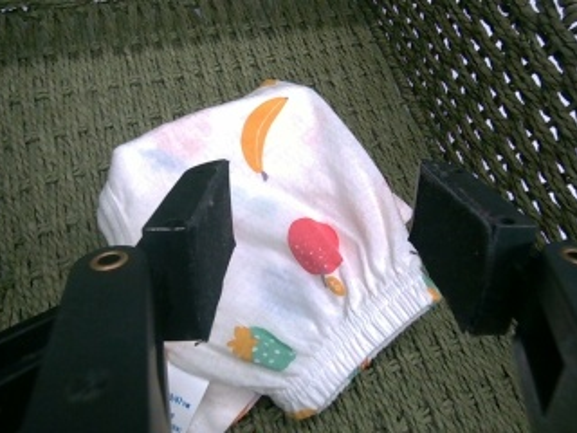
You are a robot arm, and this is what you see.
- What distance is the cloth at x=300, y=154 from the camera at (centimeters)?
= 20.6
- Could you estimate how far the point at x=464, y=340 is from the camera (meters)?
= 0.203
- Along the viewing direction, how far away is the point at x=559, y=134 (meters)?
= 0.160
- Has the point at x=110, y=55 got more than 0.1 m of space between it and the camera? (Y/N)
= Y
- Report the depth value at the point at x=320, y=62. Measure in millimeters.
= 258
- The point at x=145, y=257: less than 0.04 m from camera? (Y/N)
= N
